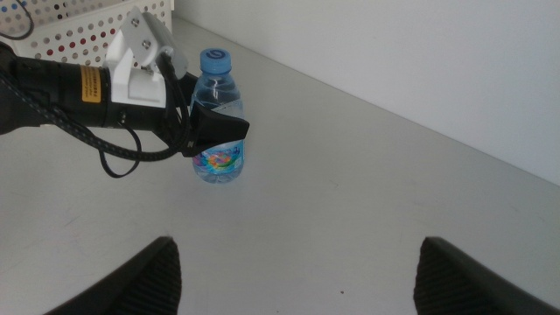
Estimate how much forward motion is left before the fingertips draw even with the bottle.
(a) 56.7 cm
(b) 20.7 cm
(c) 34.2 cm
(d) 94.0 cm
(c) 34.2 cm
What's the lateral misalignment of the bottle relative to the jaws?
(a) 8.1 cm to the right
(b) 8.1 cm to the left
(b) 8.1 cm to the left
